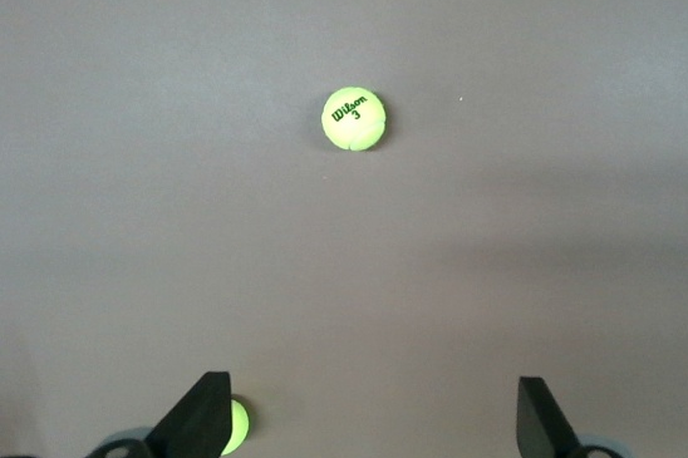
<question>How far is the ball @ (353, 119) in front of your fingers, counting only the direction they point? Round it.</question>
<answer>36 cm.</answer>
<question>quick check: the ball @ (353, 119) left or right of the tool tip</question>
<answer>Left.</answer>
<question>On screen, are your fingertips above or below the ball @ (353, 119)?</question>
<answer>Below.</answer>
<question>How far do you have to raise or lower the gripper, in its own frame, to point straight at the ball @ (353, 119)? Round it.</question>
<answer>Up by 14 cm.</answer>
